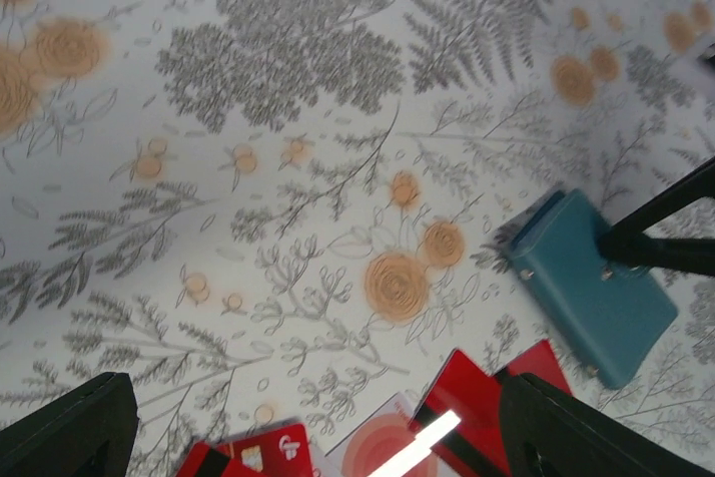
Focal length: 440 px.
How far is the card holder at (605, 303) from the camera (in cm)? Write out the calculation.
True size ≈ 10.9 cm
Edges: (531, 218), (647, 354)
Apparent size = √((647 − 531)² + (354 − 218)²) = 179 px
Distance from the camera = focal length × true size / apparent size = 440 × 10.9 / 179 = 26.8 cm
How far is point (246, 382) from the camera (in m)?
0.204
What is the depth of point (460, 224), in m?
0.259
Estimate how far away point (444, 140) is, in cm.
26.6
